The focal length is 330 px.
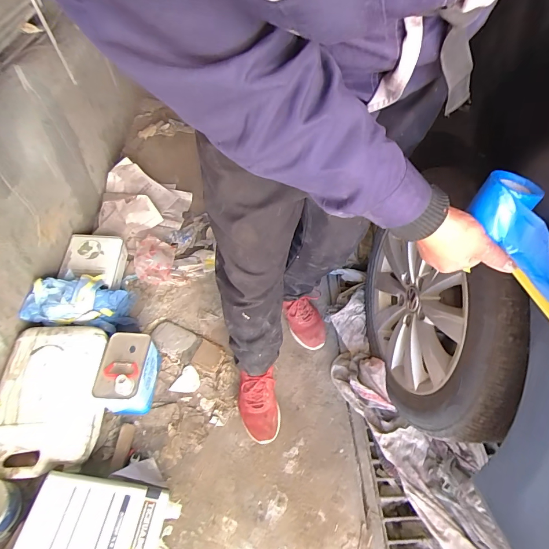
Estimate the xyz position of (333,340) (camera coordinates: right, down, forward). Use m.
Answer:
(0.191, 0.212, 1.066)

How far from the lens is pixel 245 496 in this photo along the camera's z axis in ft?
2.711

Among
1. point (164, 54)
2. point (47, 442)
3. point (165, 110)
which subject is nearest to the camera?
point (164, 54)

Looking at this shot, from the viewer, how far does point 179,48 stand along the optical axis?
0.761 feet

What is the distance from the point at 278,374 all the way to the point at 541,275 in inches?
30.02

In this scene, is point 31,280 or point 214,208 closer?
point 214,208

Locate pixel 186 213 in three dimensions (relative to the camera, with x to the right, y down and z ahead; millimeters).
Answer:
(-361, -250, 1353)

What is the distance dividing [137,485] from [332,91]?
0.852 metres

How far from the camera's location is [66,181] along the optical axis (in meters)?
1.057

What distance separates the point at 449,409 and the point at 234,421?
0.565 meters

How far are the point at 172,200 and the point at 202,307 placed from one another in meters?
0.495

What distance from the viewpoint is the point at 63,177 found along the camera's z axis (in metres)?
1.035

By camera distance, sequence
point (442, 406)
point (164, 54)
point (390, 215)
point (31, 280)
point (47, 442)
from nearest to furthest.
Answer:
point (164, 54) < point (390, 215) < point (442, 406) < point (47, 442) < point (31, 280)

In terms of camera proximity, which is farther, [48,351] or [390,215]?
[48,351]

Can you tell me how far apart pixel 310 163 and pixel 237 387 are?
81.7 cm

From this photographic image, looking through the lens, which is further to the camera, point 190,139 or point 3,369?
point 190,139

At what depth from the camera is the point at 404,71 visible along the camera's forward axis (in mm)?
327

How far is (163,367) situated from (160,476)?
0.932 ft

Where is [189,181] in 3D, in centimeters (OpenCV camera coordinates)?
(-38.4, -41.8, 149.0)

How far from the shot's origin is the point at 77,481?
2.360 ft

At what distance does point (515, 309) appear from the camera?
19.76 inches

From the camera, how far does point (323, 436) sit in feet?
2.975

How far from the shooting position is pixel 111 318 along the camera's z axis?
990mm
